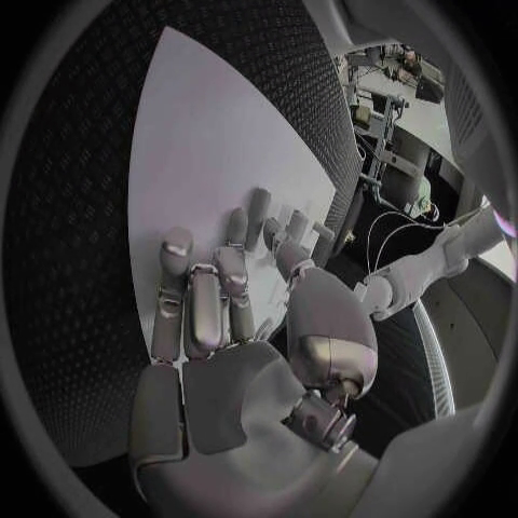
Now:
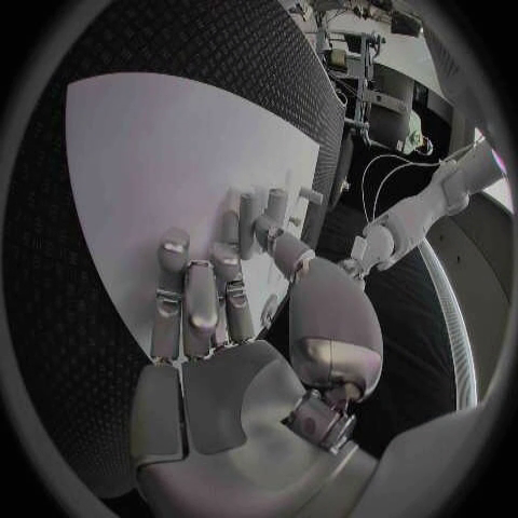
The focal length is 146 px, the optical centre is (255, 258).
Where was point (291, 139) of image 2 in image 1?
[314, 171]
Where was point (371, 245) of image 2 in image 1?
[371, 293]
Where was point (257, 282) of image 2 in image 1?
[258, 297]
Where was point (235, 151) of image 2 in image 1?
[269, 160]
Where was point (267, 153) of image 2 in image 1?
[292, 175]
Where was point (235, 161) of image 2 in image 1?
[267, 169]
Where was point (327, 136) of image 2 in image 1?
[342, 181]
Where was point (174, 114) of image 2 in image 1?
[230, 104]
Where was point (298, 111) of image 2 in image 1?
[321, 147]
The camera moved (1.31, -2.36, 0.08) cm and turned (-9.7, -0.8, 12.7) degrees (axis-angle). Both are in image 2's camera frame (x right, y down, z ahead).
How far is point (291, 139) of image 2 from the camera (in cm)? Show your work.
Match in image 1: (314, 171)
Lens distortion: too large to triangulate
Estimated depth ~ 18.2 cm
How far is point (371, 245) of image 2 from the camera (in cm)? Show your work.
Match in image 1: (371, 293)
Lens distortion: too large to triangulate
Estimated depth ~ 32.1 cm
